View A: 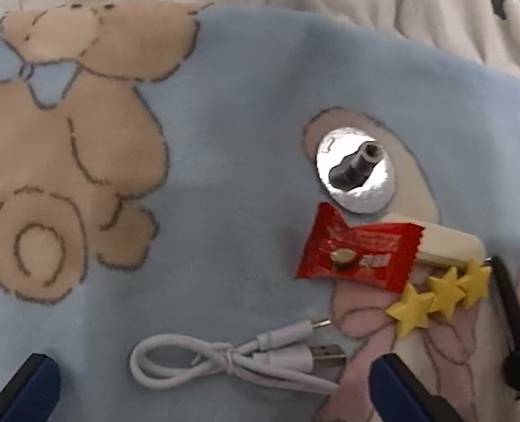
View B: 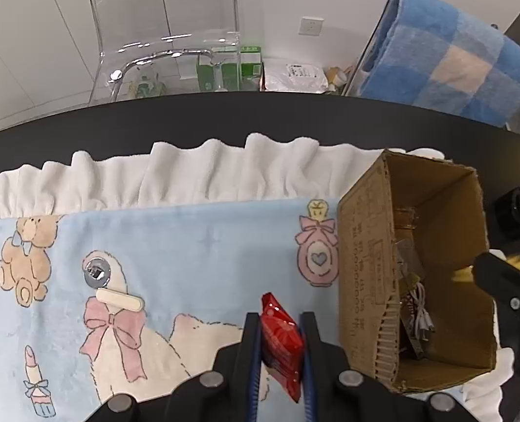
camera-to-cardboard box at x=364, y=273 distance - 10.1 inches
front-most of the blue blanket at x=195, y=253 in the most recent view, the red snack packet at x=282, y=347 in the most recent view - the red snack packet
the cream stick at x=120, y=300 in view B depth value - 12.2 inches
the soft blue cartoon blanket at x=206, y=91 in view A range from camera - 5.4 inches
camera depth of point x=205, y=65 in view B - 41.1 inches
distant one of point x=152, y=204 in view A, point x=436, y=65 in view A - point x=436, y=65 in view A
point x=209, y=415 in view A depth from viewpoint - 4.3 inches
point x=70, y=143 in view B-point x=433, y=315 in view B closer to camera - point x=433, y=315 in view B
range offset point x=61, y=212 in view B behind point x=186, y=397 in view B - 11.3 inches
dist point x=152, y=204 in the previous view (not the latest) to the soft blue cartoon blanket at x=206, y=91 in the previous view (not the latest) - 1.9 inches
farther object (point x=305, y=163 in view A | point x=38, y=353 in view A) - point x=305, y=163 in view A
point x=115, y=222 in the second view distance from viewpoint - 13.6 inches
